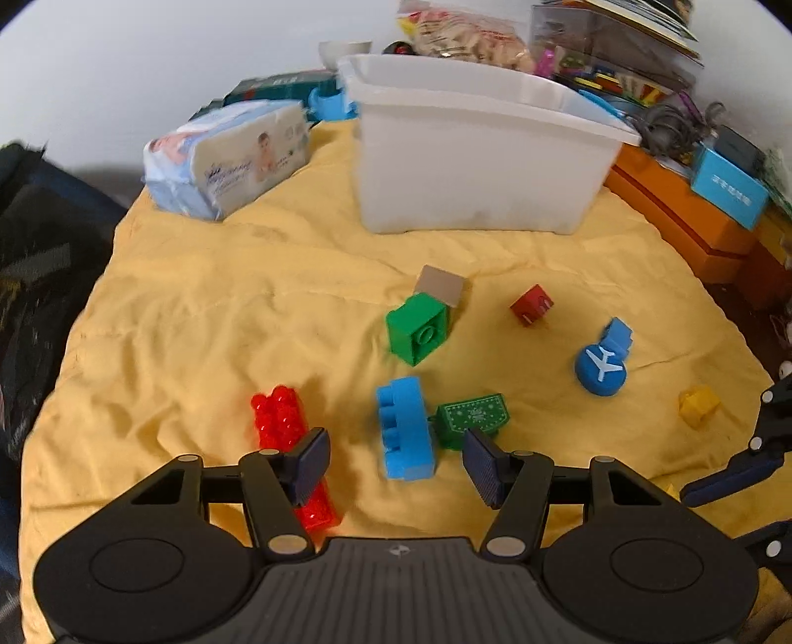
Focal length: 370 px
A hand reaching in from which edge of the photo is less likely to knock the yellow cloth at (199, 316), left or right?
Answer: right
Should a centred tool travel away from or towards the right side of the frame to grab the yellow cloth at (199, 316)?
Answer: away from
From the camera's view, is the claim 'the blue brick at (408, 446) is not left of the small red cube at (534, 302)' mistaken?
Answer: yes
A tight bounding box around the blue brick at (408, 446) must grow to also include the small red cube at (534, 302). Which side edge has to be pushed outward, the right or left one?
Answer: right
